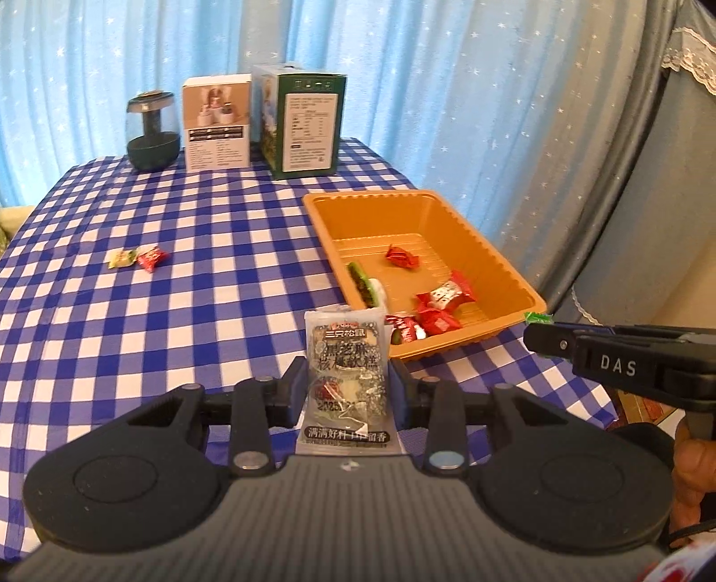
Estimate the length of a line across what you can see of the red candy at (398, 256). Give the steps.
Physical size ≈ 4.6 cm
Edge pixels: (387, 250), (417, 266)
Size in the image = √((417 - 387)² + (266 - 250)²) = 34 px
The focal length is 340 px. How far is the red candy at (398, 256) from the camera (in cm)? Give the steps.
Distance from the camera = focal length × physical size / size in the image = 340 × 4.6 / 34 = 46.0 cm
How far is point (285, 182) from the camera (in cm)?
60.5
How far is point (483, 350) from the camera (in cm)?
36.2
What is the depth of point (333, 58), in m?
0.72
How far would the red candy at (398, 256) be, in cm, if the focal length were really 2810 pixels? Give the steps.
Distance from the camera = focal length × physical size / size in the image = 2810 × 4.6 / 34 = 380.2 cm
